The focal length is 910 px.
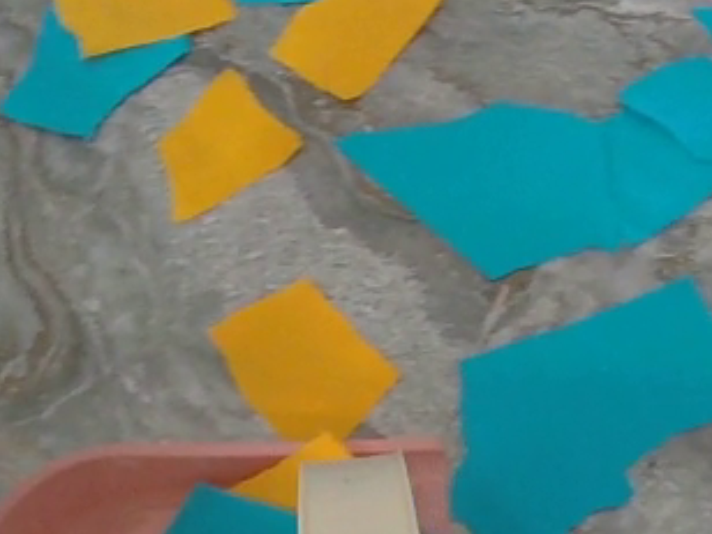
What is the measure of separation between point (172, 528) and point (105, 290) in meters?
0.090

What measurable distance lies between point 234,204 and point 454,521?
0.134m

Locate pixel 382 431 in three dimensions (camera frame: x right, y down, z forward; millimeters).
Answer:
(8, 49, 268)

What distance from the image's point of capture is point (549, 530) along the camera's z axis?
0.245 m

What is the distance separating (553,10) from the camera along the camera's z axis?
1.087 ft

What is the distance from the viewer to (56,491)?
256 millimetres

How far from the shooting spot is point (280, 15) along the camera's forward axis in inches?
13.98

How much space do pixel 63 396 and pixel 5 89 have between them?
0.140 m

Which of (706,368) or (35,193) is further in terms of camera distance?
(35,193)

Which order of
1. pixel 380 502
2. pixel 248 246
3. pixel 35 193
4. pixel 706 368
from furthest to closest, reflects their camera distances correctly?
pixel 35 193 > pixel 248 246 > pixel 706 368 > pixel 380 502

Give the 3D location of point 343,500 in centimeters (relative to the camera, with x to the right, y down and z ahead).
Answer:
(-0.2, 4.4, 16.9)

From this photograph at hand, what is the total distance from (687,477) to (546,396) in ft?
0.148

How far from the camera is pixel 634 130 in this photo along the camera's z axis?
0.300 metres

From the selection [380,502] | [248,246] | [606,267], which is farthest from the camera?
[248,246]

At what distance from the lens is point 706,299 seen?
268 mm

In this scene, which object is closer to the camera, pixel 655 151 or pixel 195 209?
pixel 655 151

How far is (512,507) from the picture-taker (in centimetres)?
25.0

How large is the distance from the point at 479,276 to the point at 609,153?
0.200ft

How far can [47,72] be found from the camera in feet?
1.192

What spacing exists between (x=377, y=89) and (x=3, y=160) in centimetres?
14.4

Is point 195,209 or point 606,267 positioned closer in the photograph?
point 606,267

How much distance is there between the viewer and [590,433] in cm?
25.5

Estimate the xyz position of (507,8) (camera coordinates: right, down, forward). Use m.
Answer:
(0.056, -0.095, 0.336)
